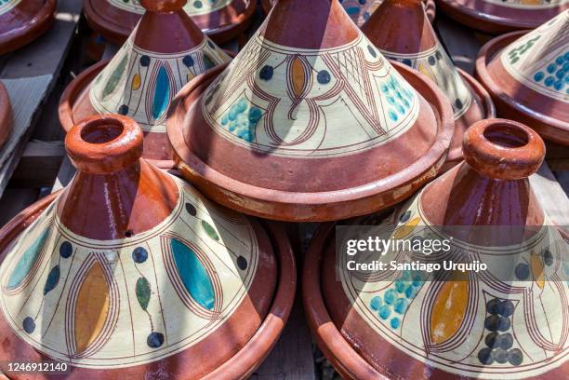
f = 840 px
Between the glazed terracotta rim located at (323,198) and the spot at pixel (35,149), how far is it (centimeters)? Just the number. 48.2
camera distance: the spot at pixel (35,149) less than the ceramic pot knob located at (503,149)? no
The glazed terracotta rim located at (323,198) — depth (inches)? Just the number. 31.7
